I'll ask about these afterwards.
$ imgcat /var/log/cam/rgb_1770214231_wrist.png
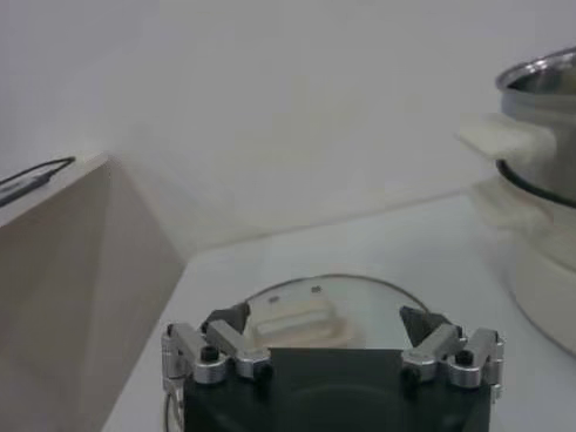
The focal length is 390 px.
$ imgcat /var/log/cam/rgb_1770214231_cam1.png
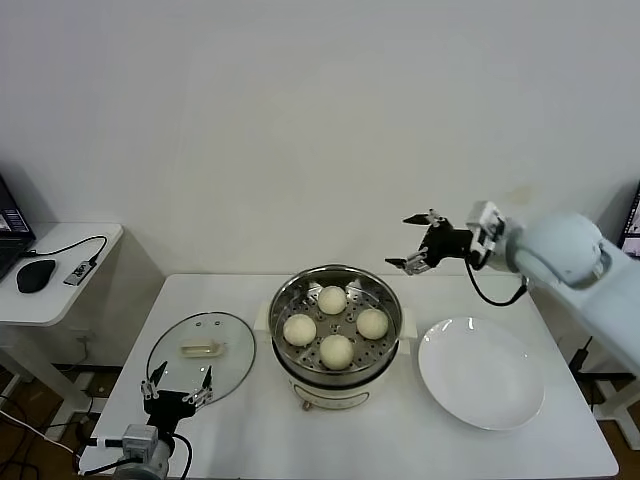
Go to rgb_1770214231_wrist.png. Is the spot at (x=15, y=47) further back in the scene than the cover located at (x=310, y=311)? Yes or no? Yes
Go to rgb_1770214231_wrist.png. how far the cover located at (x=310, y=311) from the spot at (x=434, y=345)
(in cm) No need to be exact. Around 22 centimeters
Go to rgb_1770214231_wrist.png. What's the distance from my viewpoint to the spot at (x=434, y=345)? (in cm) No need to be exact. Around 16 centimeters
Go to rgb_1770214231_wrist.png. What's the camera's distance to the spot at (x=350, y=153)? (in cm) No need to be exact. Around 61 centimeters
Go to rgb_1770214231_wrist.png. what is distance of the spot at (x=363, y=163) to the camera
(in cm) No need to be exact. Around 61 centimeters
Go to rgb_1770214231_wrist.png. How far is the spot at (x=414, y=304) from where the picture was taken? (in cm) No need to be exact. Around 42 centimeters
